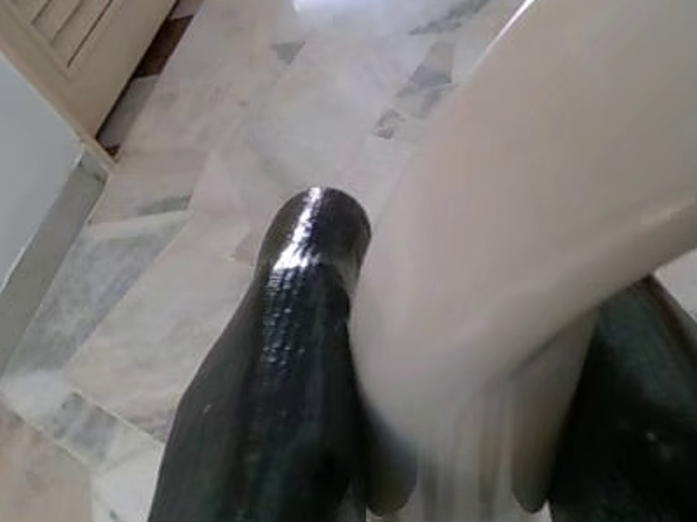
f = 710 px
Depth check: is point column 131, row 406 in front of point column 138, row 274 from the camera's point of view?
Yes
Please report the distance between the lens and point column 602, row 0. [cm] Roughly is fine.
Approximately 7 centimeters.
Work out whether point column 51, row 430 or point column 373, row 446 is the more distant one.
Point column 51, row 430 is the farther one.
depth from camera for point column 94, row 334
[cm] Roughly is fine.
Its depth is about 119 centimeters.
I want to know how far point column 657, row 87 is from the camera. [cm] Roughly is fine.
Depth: 7 centimeters.
How far do you reckon point column 131, row 406 is from point column 373, row 446? [cm] Roughly is fine.
Approximately 107 centimeters.
How far is it from point column 138, row 274 over to point column 94, row 334? [cm] Roughly is fine.
It's about 13 centimeters.
